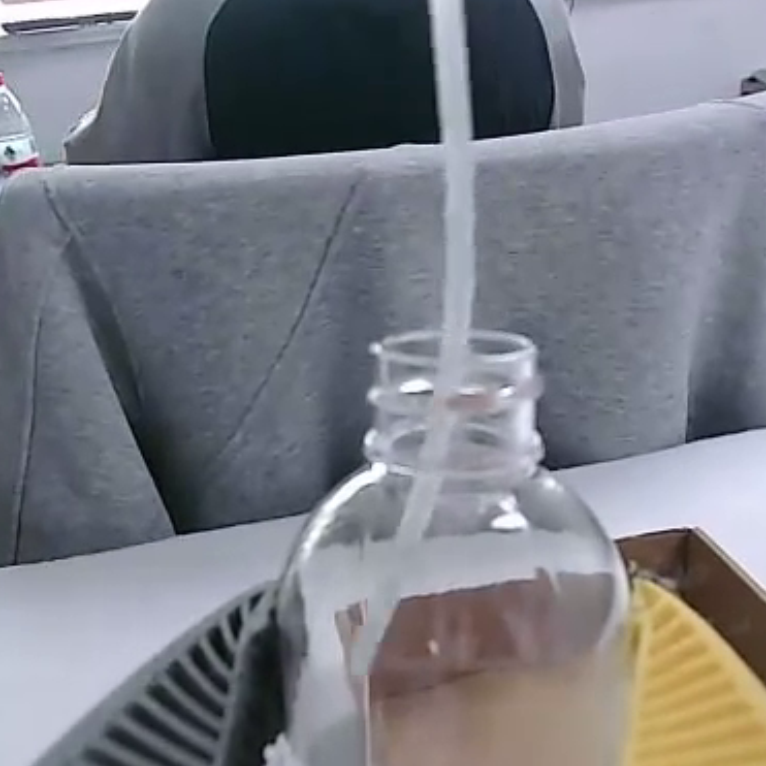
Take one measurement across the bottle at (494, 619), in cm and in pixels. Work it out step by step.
True size ≈ 4.0 cm
Edges: (279, 619), (626, 619)
Size in pixels = 626 - 279 = 347 px
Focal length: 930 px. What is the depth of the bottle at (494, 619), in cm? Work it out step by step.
Distance from the camera = focal length × true size / size in pixels = 930 × 4.0 / 347 = 10.7 cm
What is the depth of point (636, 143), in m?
0.490
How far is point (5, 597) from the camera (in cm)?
51.9
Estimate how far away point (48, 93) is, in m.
2.060
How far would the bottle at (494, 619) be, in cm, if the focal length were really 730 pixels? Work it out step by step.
Distance from the camera = focal length × true size / size in pixels = 730 × 4.0 / 347 = 8.4 cm
